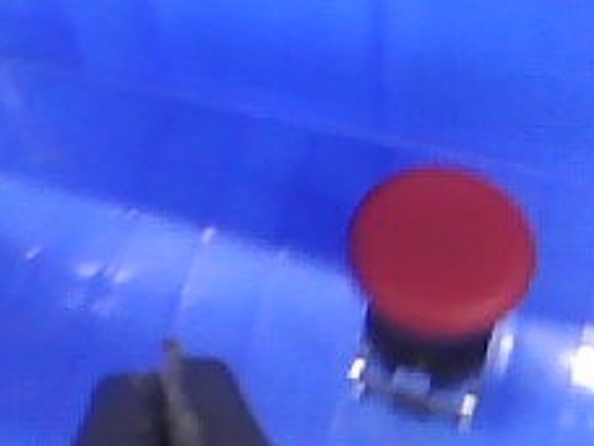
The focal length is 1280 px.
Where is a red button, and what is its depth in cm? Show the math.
Pixel: (441, 246)
Edges: (350, 252), (535, 252)
Apparent size = 535 - 350 = 185 px
Physical size: about 3.7 cm
Distance from the camera = focal length * physical size / apparent size = 1280 * 3.7 / 185 = 25.6 cm
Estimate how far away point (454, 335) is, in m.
0.270
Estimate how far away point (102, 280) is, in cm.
36.0
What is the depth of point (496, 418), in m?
0.324
